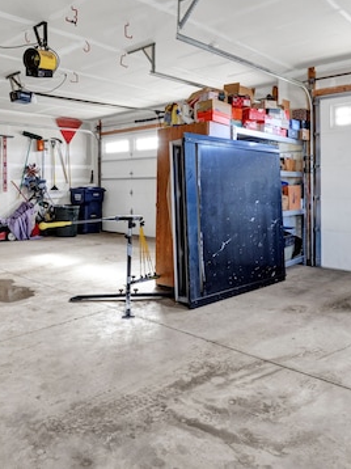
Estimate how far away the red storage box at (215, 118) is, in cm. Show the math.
Opposite edges: (196, 114), (231, 119)
Physical size ≈ 39.2 cm
Apparent size = √((231 - 196)² + (119 - 114)²) = 35 px
Focal length ≈ 400 px
Distance from the camera = focal length · physical size / apparent size = 400 · 39.2 / 35 = 448.0 cm
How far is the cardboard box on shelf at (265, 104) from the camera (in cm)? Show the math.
Opposite edges: (253, 104), (278, 104)
Physical size ≈ 34.4 cm
Apparent size = 278 - 253 = 25 px
Distance from the camera = focal length · physical size / apparent size = 400 · 34.4 / 25 = 550.4 cm
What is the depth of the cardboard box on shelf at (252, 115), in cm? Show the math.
Opposite edges: (241, 114), (266, 115)
Physical size ≈ 31.6 cm
Apparent size = √((266 - 241)² + (115 - 114)²) = 25 px
Distance from the camera = focal length · physical size / apparent size = 400 · 31.6 / 25 = 505.6 cm
